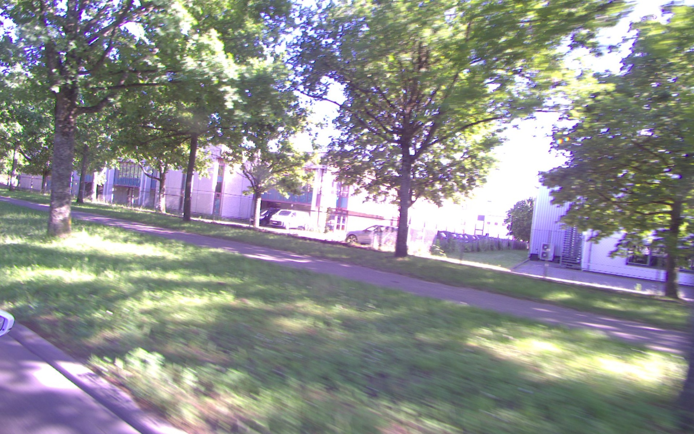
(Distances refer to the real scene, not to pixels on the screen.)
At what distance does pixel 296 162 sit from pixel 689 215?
18538 mm

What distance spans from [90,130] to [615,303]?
30463 millimetres

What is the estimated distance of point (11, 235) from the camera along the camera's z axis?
909 centimetres

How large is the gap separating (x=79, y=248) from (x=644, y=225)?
54.2ft

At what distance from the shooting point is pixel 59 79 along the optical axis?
8229 millimetres

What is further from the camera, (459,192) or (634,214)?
(459,192)

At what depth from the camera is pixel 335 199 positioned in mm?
38536

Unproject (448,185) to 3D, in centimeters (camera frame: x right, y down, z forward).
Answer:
(475, -188, 1687)

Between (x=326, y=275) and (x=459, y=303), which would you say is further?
(x=326, y=275)

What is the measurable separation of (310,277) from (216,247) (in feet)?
15.9

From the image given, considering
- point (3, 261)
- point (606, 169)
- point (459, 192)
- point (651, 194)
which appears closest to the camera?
point (3, 261)

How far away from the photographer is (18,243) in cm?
756

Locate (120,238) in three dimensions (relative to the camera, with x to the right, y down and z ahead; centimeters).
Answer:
(-659, 33, 1032)

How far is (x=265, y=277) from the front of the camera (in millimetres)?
7204

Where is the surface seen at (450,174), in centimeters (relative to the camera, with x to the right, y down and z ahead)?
(499, -249, 1753)

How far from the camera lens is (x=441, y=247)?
82.8 feet

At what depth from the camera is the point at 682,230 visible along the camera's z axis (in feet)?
45.3

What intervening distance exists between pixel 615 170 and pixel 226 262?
13.0 meters

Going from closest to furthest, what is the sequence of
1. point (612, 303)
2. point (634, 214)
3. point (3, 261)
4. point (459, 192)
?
point (3, 261)
point (612, 303)
point (634, 214)
point (459, 192)

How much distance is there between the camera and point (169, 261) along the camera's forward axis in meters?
7.76

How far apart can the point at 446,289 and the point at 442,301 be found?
6.82ft

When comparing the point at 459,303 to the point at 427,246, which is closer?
the point at 459,303

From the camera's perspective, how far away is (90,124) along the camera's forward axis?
76.2 ft
